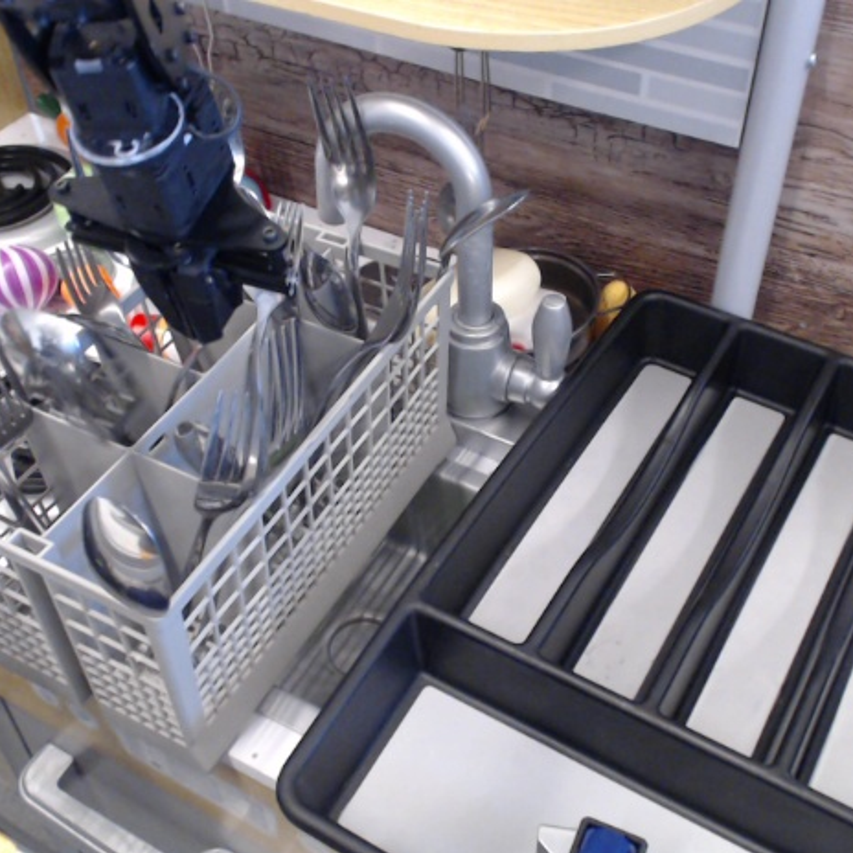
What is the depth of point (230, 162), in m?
0.450
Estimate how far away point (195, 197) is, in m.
0.431
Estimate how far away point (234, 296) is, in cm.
49.0
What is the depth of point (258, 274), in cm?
44.5
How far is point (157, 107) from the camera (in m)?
0.390
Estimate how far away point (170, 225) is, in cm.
42.6
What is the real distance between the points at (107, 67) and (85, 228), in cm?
10.8
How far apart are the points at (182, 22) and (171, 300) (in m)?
0.120
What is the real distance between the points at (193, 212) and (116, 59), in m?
0.076
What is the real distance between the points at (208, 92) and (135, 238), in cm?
6.8
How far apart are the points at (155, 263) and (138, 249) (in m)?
0.009
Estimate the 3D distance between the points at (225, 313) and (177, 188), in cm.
8.0
